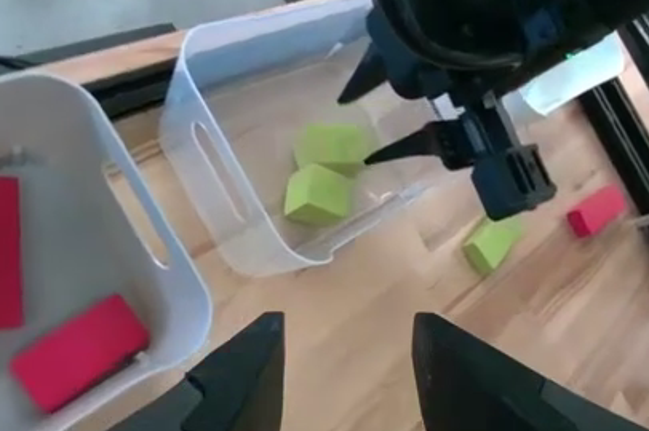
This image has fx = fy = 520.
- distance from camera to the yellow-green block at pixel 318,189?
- The yellow-green block at pixel 318,189 sits about 33.2 cm away.
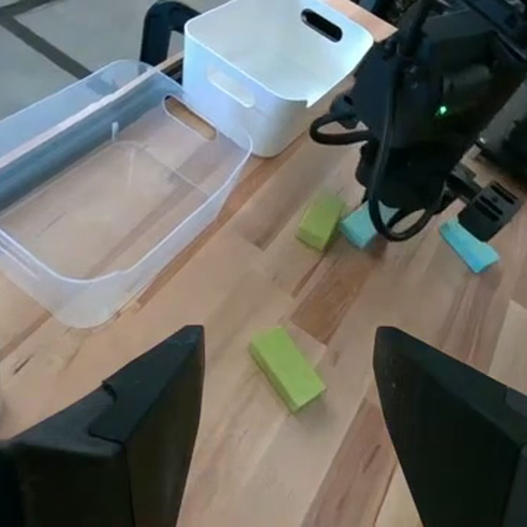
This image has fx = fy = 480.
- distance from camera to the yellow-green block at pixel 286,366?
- The yellow-green block at pixel 286,366 sits about 34.6 cm away.
